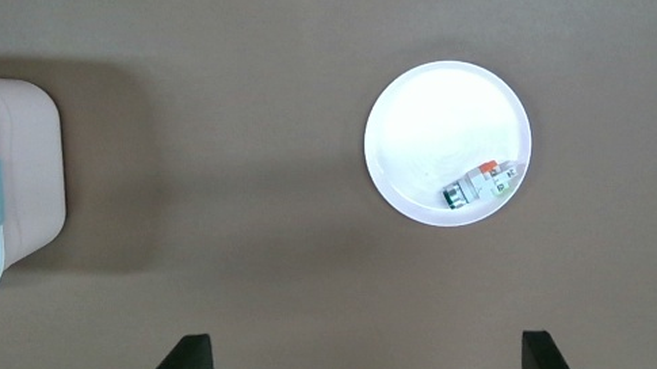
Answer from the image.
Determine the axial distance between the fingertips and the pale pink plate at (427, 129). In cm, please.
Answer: 41.8
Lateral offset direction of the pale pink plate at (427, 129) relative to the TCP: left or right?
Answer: right
